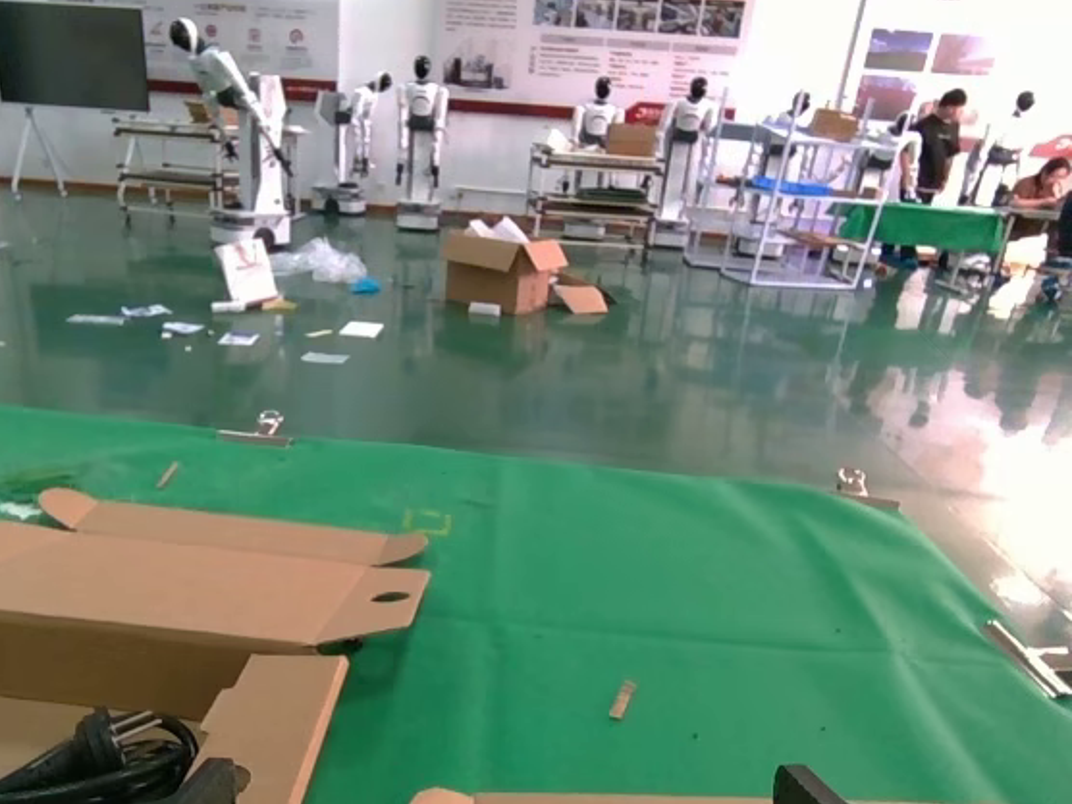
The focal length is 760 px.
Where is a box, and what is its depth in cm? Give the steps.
Location: (490, 270)
Opposite edges: (448, 270), (548, 279)
Size in the image = sqrt((548 - 448)^2 + (279 - 270)^2) = 100 px
Real size: about 56.3 cm
Distance from the camera = focal length * real size / size in the image = 760 * 56.3 / 100 = 427.9 cm
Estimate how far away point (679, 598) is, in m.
0.56
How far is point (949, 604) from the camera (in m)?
0.57
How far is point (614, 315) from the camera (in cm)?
434.5
